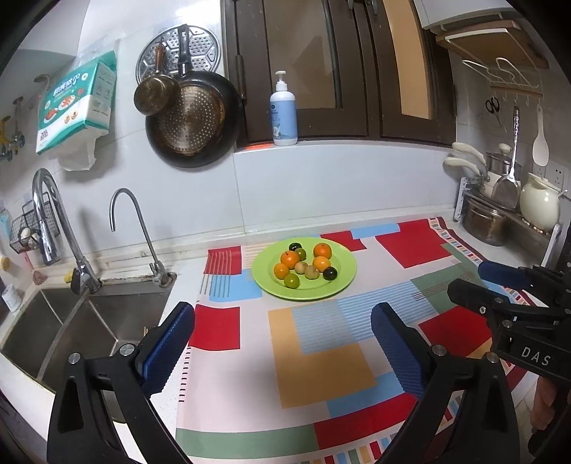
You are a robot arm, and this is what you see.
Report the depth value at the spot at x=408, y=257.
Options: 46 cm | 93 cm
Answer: 46 cm
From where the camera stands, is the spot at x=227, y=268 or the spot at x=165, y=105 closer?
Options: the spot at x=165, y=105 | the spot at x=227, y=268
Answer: the spot at x=165, y=105
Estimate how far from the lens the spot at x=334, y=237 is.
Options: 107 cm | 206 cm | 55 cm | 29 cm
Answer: 55 cm
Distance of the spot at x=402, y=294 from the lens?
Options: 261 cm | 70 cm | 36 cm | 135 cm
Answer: 36 cm
